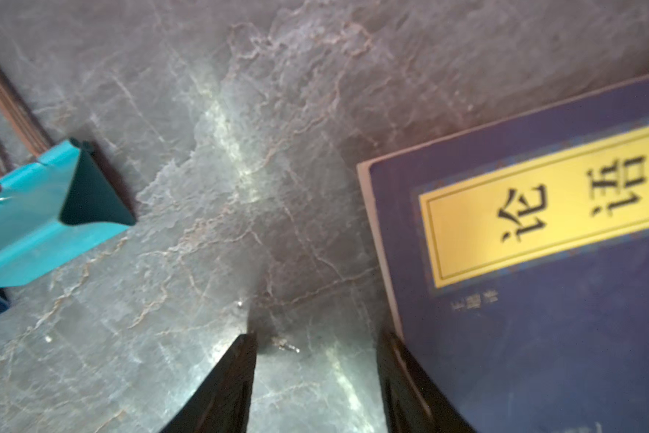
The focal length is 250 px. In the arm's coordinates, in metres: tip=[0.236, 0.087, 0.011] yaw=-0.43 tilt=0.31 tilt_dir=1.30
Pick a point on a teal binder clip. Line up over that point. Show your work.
Teal binder clip: at (33, 206)
Going straight down, the gripper lands at: (315, 341)
Error right in the picture ≈ -0.091 m
Error up in the picture ≈ 0.052 m
Picture right, in the arm's axes = (cos(yaw), sin(yaw)) = (cos(-0.43), sin(-0.43)) = (0.909, -0.417)
Picture up, in the arm's axes = (-sin(yaw), cos(yaw)) = (0.417, 0.909)
Move = error right × picture right + error up × picture up = -0.091 × (0.909, -0.417) + 0.052 × (0.417, 0.909) = (-0.061, 0.085) m
New position = tip + move = (0.236, 0.087) + (-0.061, 0.085) = (0.175, 0.172) m
Distance to move = √((-0.061)² + 0.085²) = 0.105 m
Already lined up (within 0.02 m)? 0.105 ≥ 0.02, so no
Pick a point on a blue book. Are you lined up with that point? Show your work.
Blue book: at (537, 259)
Going straight down, the gripper lands at: (315, 341)
Error right in the picture ≈ 0.069 m
Error up in the picture ≈ 0.038 m
Picture right, in the arm's axes = (cos(yaw), sin(yaw)) = (cos(-0.43), sin(-0.43)) = (0.909, -0.417)
Picture up, in the arm's axes = (-sin(yaw), cos(yaw)) = (0.417, 0.909)
Move = error right × picture right + error up × picture up = 0.069 × (0.909, -0.417) + 0.038 × (0.417, 0.909) = (0.079, 0.006) m
New position = tip + move = (0.236, 0.087) + (0.079, 0.006) = (0.315, 0.093) m
Distance to move = √(0.079² + 0.006²) = 0.079 m
Lined up (within 0.02 m)? 0.079 ≥ 0.02, so no
